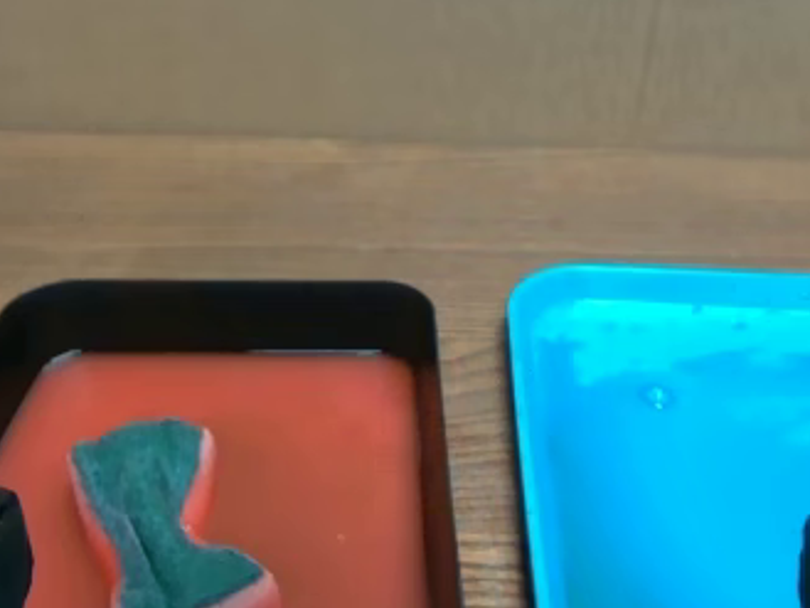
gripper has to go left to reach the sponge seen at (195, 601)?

yep

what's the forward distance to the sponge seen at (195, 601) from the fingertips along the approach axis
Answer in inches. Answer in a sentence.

Along where the gripper points, the separation between its tips and the sponge seen at (195, 601) is 3.8 in.

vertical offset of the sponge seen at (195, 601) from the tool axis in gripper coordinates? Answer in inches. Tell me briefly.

Move the gripper 5.0 in down.

